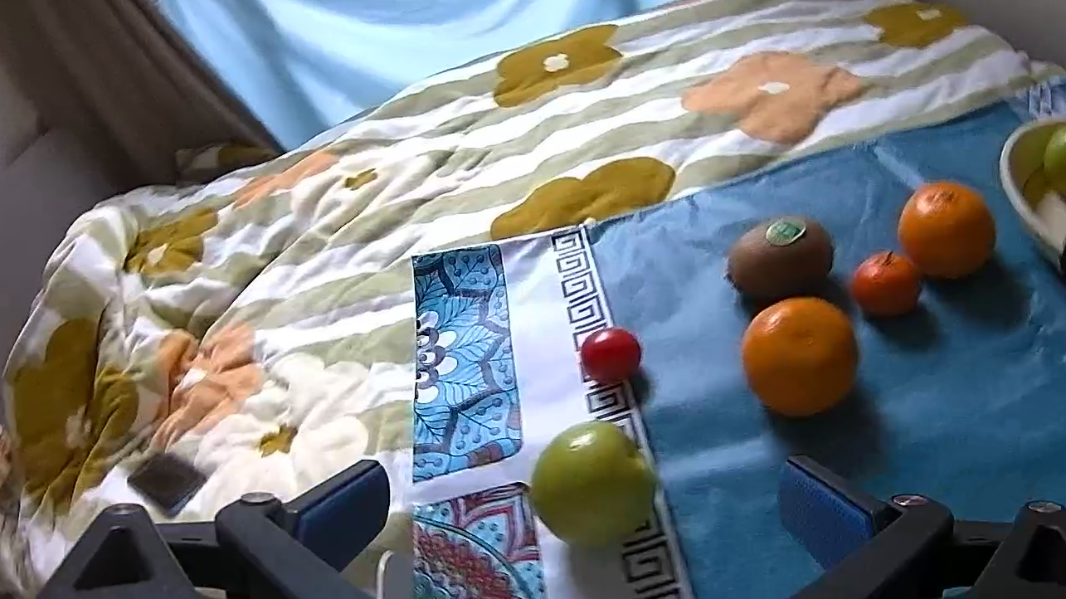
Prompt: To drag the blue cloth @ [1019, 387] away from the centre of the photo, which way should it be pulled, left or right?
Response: Right

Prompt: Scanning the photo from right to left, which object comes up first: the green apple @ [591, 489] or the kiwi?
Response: The kiwi

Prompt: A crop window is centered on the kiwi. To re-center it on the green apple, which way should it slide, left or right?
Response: Left

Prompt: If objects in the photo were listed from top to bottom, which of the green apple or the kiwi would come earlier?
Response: The kiwi

